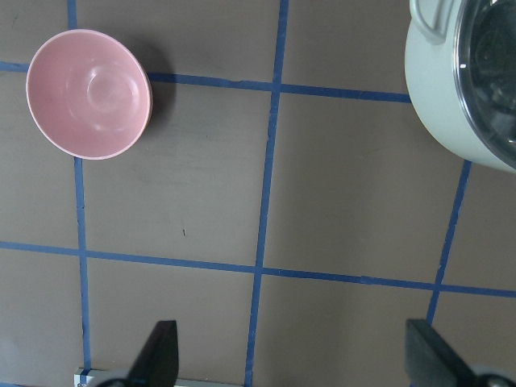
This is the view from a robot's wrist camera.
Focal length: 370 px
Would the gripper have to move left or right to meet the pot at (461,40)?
Right.

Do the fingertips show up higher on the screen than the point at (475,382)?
Yes.

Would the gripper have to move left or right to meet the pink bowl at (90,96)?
Left.

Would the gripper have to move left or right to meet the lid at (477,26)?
Right.

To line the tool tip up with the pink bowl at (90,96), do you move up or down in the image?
Up.

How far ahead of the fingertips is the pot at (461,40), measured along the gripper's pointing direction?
About 15.8 cm.

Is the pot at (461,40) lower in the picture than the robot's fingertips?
No.

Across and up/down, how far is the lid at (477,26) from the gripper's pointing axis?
16.9 cm to the right, then 18.2 cm up.

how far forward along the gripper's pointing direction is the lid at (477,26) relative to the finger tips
About 16.8 cm.

